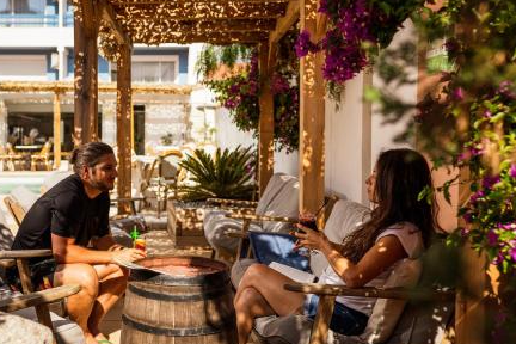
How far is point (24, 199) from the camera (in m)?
4.47
